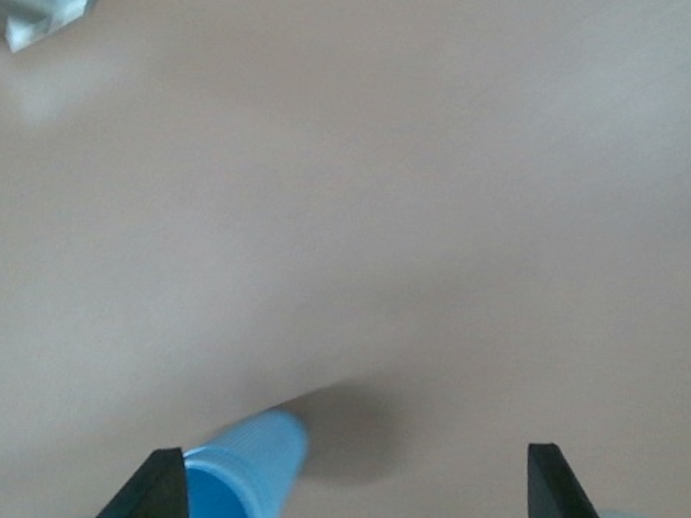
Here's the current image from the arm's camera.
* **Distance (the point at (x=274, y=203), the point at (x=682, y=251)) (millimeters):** 313
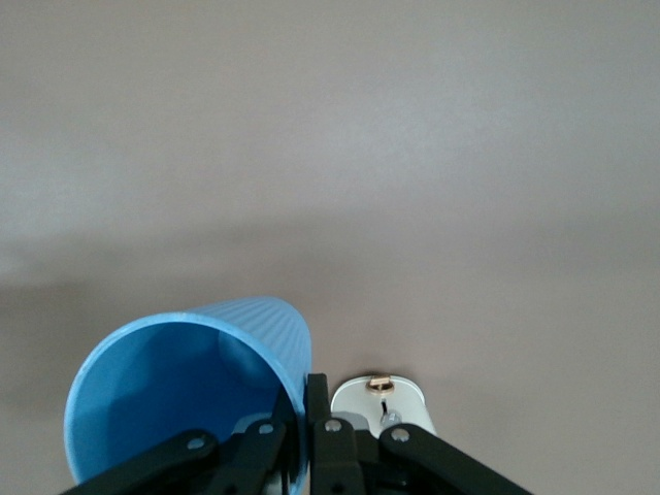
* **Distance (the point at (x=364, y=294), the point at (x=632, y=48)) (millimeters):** 463
